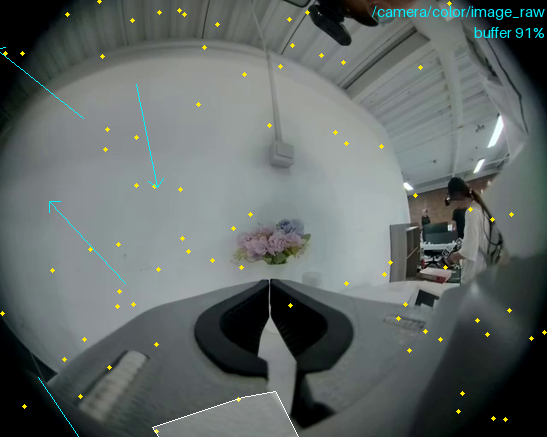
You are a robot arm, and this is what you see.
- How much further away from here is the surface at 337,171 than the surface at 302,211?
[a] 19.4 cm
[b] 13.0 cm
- [b]
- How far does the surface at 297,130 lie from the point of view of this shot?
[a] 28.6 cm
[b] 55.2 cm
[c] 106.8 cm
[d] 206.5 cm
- [b]
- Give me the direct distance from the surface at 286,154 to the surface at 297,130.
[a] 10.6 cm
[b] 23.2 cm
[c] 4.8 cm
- [b]
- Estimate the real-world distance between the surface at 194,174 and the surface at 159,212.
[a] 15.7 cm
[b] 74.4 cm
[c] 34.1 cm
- [a]
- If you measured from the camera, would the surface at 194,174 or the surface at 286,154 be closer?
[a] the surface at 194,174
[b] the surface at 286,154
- [a]
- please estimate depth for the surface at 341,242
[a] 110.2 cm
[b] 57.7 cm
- [b]
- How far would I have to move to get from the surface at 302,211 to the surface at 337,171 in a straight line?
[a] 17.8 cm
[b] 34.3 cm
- [b]
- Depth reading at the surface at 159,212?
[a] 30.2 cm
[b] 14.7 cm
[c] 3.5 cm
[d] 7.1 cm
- [a]
